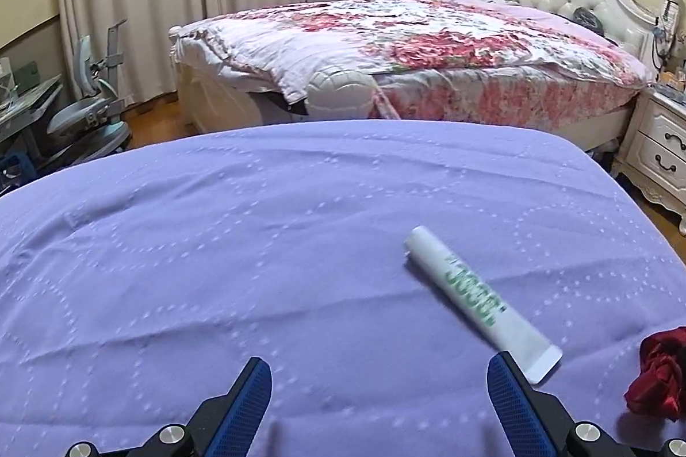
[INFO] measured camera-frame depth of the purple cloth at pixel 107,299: 15.5cm
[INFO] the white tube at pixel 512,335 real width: 1.7cm
